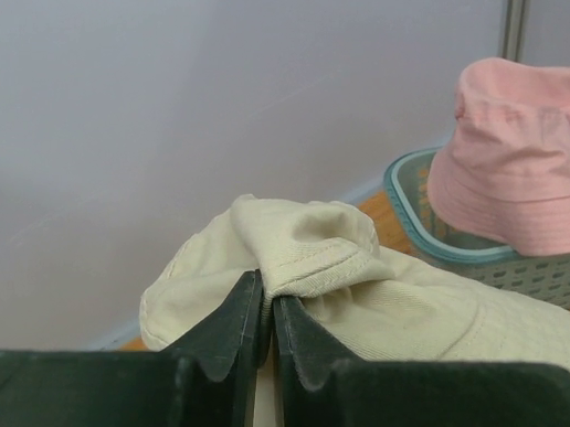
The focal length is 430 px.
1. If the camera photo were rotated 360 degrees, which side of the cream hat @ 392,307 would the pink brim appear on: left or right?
Right.
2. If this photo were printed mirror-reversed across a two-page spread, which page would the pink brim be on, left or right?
Left.
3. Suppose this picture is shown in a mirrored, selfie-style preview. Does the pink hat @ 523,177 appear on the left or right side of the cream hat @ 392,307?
Left.
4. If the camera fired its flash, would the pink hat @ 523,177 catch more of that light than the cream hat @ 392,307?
No.
